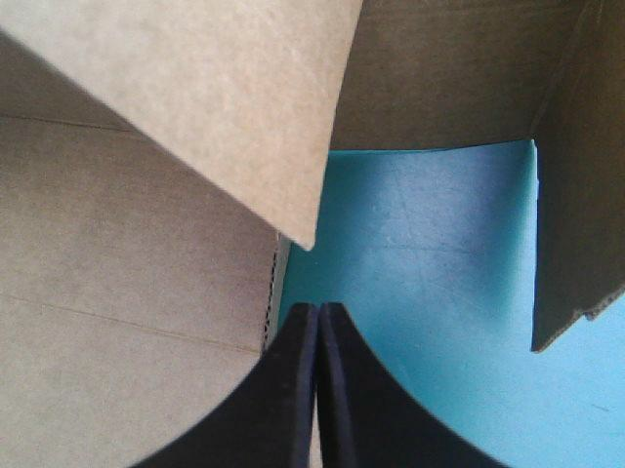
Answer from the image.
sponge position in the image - not in this picture
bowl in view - no
